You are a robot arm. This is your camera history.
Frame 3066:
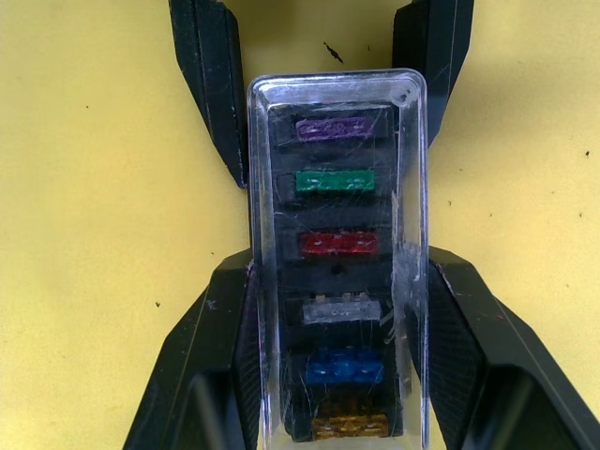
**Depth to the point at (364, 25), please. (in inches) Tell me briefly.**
It's roughly 4.7 in from the lens.

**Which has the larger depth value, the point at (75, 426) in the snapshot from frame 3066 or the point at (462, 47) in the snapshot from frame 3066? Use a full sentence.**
The point at (75, 426) in the snapshot from frame 3066 is further away.

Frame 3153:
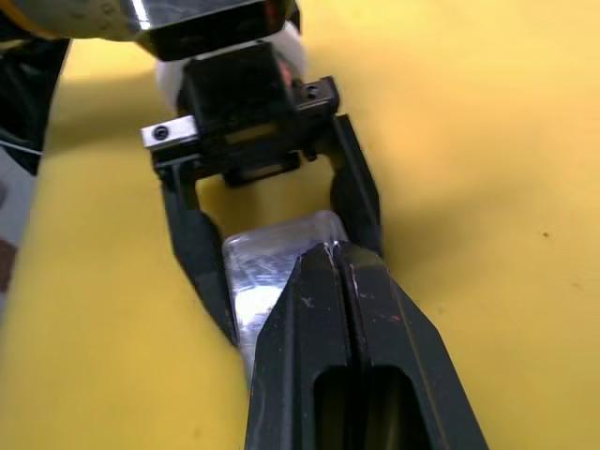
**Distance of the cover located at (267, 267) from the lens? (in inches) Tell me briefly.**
Roughly 4.5 in from the viewpoint.

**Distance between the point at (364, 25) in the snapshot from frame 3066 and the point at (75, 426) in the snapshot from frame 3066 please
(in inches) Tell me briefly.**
Straight line: 6.5 in.

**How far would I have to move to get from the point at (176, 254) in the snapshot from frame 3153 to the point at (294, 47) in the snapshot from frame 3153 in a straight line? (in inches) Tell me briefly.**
About 4.7 in apart.

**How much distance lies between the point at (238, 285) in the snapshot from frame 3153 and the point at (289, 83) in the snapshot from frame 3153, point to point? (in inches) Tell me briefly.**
About 3.4 in.

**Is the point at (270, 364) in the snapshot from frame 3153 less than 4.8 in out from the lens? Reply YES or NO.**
YES

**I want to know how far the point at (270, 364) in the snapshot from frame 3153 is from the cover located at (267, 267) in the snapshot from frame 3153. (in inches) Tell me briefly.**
I'd say 2.1 in.

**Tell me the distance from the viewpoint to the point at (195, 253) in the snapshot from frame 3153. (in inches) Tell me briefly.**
About 5.6 in.

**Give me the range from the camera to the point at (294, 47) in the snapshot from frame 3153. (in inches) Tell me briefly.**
7.3 in from the camera.

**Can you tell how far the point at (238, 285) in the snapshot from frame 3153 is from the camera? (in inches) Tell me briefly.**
That's 4.5 in.

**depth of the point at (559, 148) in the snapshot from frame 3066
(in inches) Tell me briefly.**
I'd estimate 4.6 in.

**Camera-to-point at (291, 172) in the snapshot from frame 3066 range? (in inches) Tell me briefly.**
3.5 in or so.

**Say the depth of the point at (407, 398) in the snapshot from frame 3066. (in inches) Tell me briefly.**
Roughly 3.4 in.

